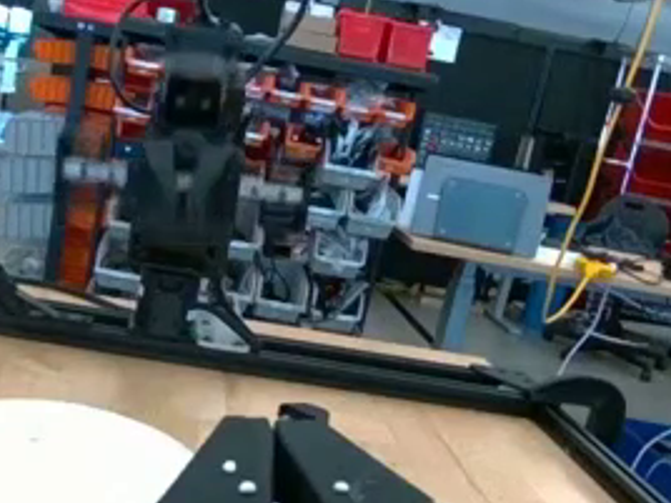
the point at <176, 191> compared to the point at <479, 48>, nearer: the point at <176, 191>
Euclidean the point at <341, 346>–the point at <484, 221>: 174.0cm
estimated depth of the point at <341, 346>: 87.2cm
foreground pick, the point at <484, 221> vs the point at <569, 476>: the point at <569, 476>
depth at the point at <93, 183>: 59.8cm
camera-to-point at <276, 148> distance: 254.8cm
